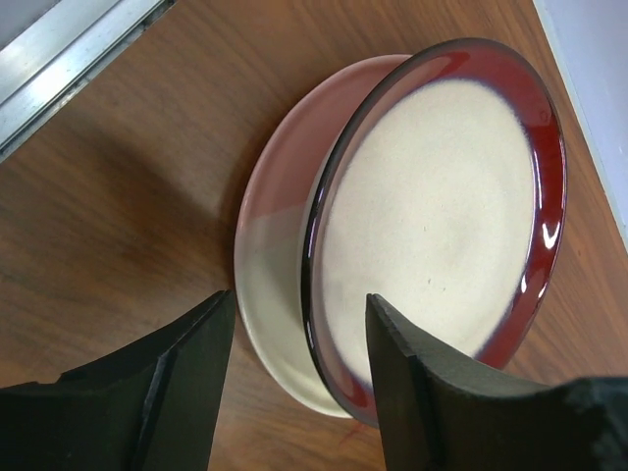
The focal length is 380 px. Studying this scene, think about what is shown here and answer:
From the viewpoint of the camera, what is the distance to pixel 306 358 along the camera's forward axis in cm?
20.5

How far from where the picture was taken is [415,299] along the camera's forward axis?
215 mm

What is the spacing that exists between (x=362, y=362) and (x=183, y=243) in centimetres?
10.6

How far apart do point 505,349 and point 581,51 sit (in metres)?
0.242

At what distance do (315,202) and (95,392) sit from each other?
0.091m

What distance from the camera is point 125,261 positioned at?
0.536 ft

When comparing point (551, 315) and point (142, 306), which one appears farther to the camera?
point (551, 315)

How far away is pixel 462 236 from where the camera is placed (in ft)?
0.739

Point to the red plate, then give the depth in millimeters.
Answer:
[442,217], 213 millimeters

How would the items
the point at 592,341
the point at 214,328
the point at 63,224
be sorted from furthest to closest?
the point at 592,341 > the point at 63,224 > the point at 214,328

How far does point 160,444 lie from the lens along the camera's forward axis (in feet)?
0.258

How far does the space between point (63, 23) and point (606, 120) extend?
15.70 inches

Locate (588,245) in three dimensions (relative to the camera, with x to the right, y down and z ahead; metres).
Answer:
(0.250, 0.007, 0.353)

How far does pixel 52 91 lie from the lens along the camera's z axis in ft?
0.476

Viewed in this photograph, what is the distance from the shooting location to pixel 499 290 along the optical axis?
0.828 feet

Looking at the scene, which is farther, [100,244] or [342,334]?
[342,334]

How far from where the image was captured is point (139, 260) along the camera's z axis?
0.546 feet

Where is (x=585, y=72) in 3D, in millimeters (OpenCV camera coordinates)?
(217, -137, 310)
